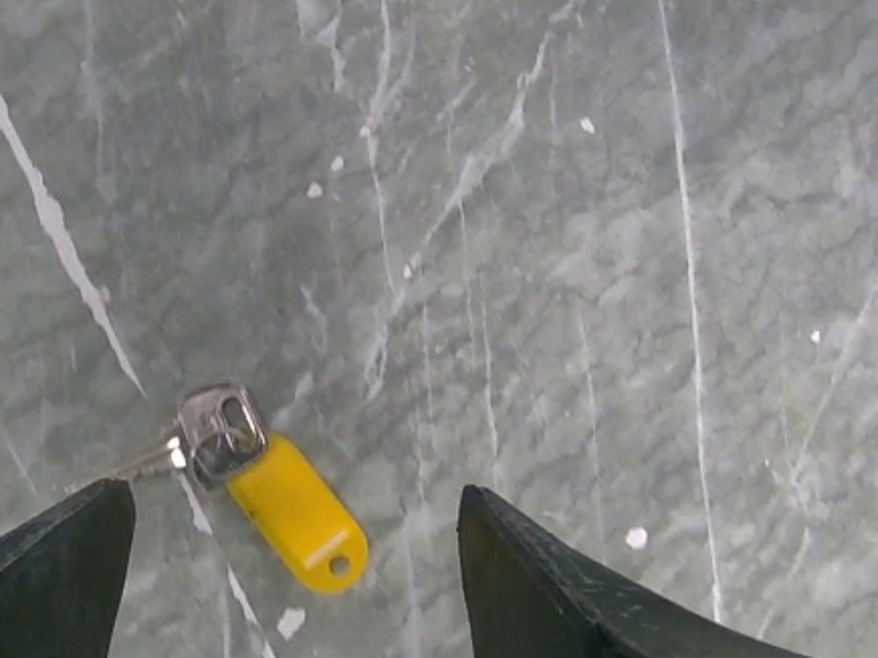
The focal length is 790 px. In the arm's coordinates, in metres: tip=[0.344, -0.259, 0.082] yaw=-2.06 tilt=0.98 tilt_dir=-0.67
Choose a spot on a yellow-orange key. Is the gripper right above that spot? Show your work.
Yellow-orange key: pixel (283, 495)
Where the gripper would land: (271, 500)
Error right in the image ≈ 0.003 m
Error up in the image ≈ 0.001 m
Image right, in the arm's axes = (cos(yaw), sin(yaw)) = (cos(-2.06), sin(-2.06)) = (-0.470, -0.883)
Image up, in the arm's axes = (-sin(yaw), cos(yaw)) = (0.883, -0.470)
Move = error right × image right + error up × image up = 0.003 × (-0.470, -0.883) + 0.001 × (0.883, -0.470) = (-0.001, -0.003) m
Target = tip + move = (0.344, -0.259) + (-0.001, -0.003) = (0.343, -0.262) m
Distance to move = √((-0.001)² + (-0.003)²) = 0.003 m
Lined up (within 0.02 m)? 0.003 < 0.02, so yes
